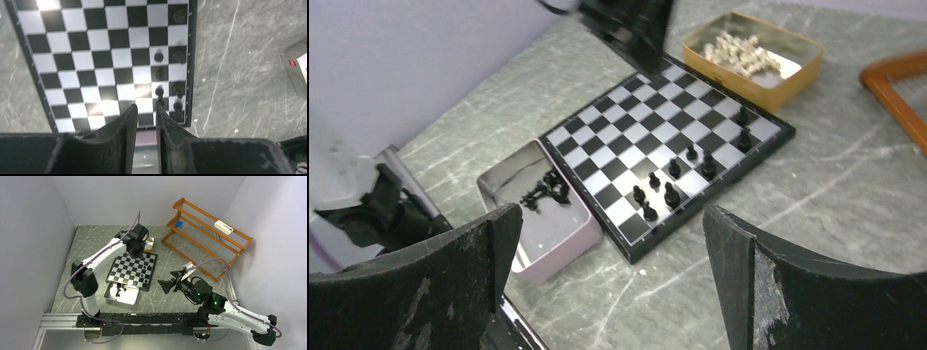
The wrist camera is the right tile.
Figure out the distance from the fingertips to the board seen at (630, 117). Report lengths in millimeters. A rough figure will do. 378 mm
